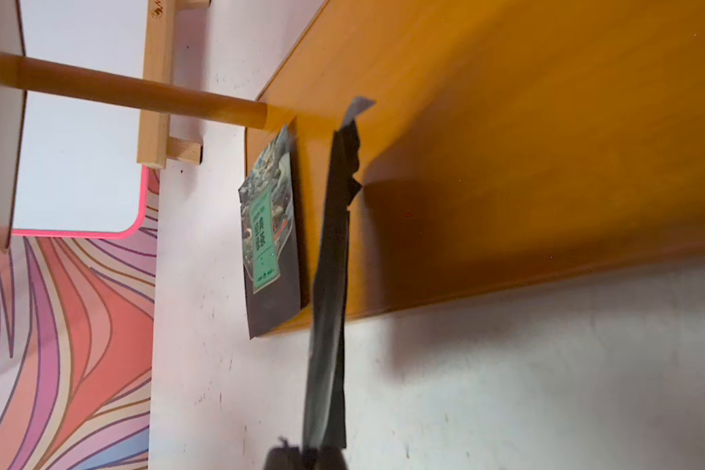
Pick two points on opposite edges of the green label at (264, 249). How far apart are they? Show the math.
Actual size ≈ 4.6 cm
Edge pixels: (261, 194), (266, 286)
Size in pixels = √((266 − 261)² + (286 − 194)²) = 92 px
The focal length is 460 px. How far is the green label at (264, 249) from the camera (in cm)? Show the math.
Depth = focal length × actual size ÷ size in pixels = 460 × 4.6 ÷ 92 = 23.0 cm
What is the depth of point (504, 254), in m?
0.113
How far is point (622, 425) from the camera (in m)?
0.095
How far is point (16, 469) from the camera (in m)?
0.574
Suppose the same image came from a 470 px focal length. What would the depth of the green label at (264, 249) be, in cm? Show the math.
Depth = focal length × actual size ÷ size in pixels = 470 × 4.6 ÷ 92 = 23.5 cm
